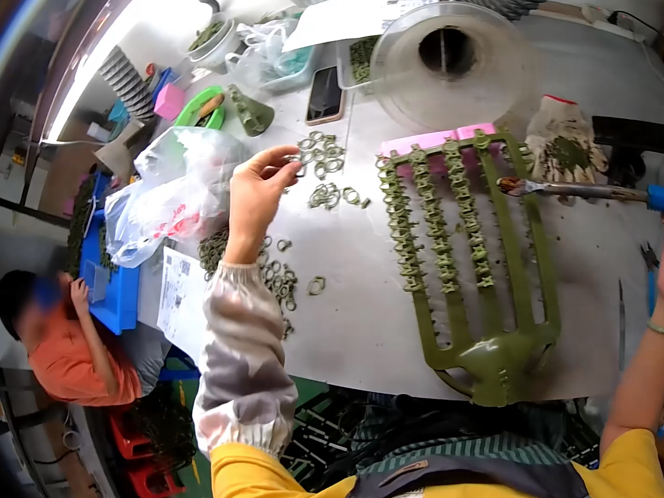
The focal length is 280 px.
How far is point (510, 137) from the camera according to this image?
11.40 inches

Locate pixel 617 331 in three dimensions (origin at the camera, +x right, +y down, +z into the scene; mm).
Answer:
(407, 123, 240)

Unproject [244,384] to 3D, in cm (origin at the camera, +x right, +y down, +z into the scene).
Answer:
(-10.9, 15.7, 29.8)

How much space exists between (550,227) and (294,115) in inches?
20.37

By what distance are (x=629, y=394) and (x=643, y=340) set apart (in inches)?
2.85

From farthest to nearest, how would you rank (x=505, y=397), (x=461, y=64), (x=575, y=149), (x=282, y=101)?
(x=282, y=101)
(x=461, y=64)
(x=575, y=149)
(x=505, y=397)

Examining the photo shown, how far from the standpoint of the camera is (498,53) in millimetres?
277

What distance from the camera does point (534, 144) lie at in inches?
13.07

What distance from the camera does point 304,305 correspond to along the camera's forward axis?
458 mm

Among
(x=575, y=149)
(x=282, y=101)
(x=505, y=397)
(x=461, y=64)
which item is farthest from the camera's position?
(x=282, y=101)

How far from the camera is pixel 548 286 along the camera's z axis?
0.263 metres

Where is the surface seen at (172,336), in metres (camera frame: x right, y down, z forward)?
(-0.395, 0.202, 0.584)

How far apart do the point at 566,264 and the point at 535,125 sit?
0.227 metres

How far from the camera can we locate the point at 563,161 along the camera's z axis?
0.308 metres

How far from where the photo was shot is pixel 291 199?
0.507 m

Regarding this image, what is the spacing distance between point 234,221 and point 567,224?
0.449m

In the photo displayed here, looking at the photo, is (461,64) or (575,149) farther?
(461,64)

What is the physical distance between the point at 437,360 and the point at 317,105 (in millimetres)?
623

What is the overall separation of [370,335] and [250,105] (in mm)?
494

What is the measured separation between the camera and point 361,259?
1.408ft

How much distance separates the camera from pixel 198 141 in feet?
1.430

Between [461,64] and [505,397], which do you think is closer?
[505,397]
